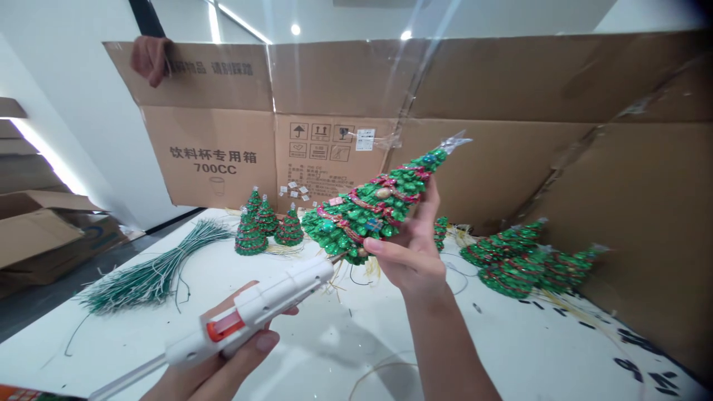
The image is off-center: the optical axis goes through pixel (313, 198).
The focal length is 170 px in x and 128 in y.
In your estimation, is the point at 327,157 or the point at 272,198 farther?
the point at 272,198

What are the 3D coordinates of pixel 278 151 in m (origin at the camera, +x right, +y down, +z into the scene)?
(-0.126, -0.224, 0.621)

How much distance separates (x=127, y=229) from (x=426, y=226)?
7.420 ft

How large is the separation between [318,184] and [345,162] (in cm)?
14.1

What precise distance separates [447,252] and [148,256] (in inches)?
36.27

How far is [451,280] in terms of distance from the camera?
1.541ft

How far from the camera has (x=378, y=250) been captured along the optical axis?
157 millimetres

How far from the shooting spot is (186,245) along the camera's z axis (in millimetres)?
504

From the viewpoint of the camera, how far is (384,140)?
52.0 cm

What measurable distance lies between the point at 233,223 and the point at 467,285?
765 mm

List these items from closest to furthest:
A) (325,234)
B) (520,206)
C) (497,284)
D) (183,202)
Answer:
(325,234)
(497,284)
(520,206)
(183,202)

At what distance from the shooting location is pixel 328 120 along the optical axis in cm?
53.1

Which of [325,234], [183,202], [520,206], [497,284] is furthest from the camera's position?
[183,202]

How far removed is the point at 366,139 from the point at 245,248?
1.856 ft

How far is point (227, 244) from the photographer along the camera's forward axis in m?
0.55

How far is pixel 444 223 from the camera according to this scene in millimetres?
537

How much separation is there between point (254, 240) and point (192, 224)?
0.992 feet

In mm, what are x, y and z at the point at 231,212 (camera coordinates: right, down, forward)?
(-358, 75, 751)

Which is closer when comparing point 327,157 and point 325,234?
point 325,234

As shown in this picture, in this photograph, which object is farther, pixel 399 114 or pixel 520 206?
pixel 520 206

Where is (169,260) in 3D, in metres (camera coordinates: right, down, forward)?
(-0.374, 0.210, 0.449)

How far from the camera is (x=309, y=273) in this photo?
132mm

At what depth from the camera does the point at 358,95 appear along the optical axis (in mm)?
469
